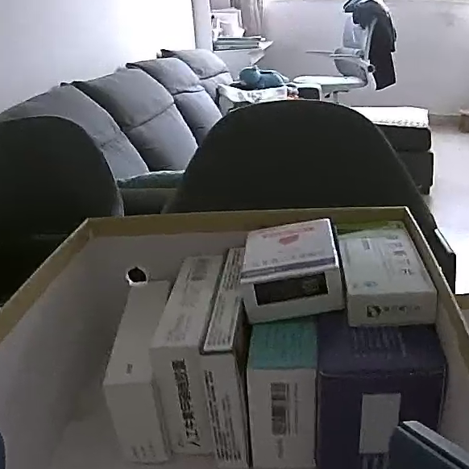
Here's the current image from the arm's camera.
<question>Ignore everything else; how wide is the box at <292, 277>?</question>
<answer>About 0.057 m.</answer>
